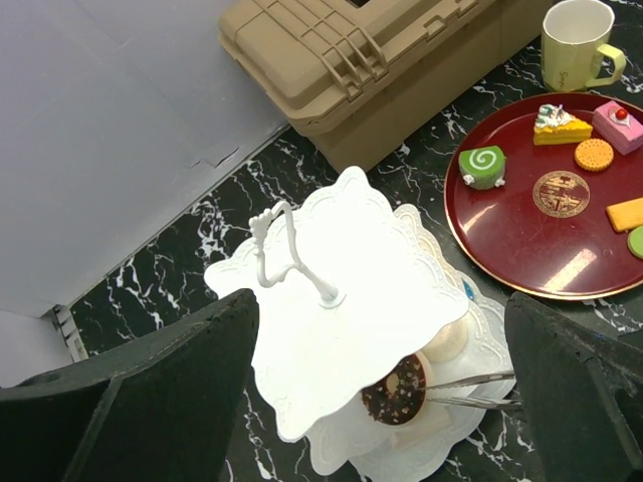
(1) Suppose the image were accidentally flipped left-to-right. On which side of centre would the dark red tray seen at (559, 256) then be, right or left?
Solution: Left
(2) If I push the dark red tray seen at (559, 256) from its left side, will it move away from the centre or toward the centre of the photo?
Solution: Away from the centre
